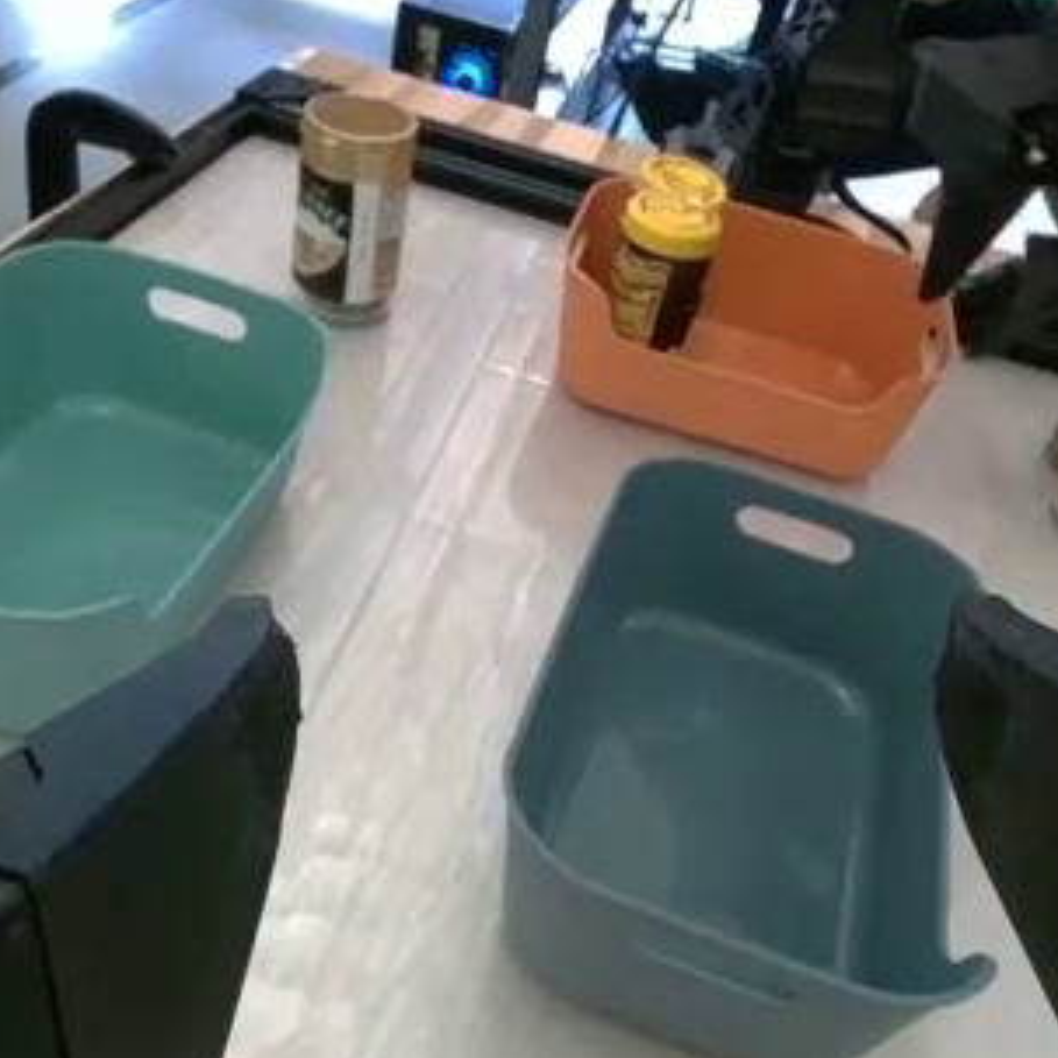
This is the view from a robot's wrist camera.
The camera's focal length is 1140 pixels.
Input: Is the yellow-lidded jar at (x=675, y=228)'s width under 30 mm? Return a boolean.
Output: false
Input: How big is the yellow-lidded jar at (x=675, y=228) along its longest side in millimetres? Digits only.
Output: 75
